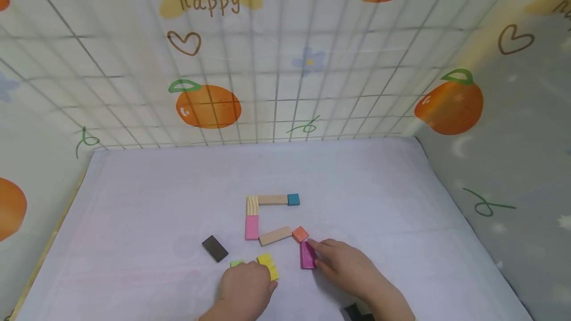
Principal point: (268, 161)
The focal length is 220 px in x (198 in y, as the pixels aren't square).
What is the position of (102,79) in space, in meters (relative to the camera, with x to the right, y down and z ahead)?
(-0.347, -0.190, 0.463)

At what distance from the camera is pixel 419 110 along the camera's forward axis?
62.2 centimetres

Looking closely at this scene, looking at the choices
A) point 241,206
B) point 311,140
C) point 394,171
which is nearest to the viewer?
point 241,206

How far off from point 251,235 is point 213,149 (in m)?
0.313

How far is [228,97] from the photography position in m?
0.524

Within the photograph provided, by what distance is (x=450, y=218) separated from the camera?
54.7 cm

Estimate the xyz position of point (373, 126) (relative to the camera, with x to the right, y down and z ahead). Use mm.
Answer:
(315, -117, 662)

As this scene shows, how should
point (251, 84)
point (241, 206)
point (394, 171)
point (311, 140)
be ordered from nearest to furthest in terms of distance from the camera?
1. point (251, 84)
2. point (241, 206)
3. point (394, 171)
4. point (311, 140)

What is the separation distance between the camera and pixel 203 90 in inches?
19.71

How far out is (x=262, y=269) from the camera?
40.1 cm

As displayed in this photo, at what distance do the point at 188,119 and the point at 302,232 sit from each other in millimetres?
426

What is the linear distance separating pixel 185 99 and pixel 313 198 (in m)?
0.413

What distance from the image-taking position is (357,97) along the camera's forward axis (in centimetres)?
54.7

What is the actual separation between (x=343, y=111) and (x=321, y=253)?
0.395 meters

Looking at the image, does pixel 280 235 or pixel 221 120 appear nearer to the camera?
pixel 280 235

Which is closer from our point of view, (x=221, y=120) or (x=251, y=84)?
(x=251, y=84)

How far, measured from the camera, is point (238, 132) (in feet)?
2.127

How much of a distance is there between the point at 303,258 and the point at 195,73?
0.493 meters

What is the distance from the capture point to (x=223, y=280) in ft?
1.265

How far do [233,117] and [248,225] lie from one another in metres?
0.311

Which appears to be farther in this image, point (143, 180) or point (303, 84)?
point (143, 180)

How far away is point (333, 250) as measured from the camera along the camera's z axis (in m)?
0.424

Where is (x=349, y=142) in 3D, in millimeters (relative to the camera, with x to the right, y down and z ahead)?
(254, -65, 699)
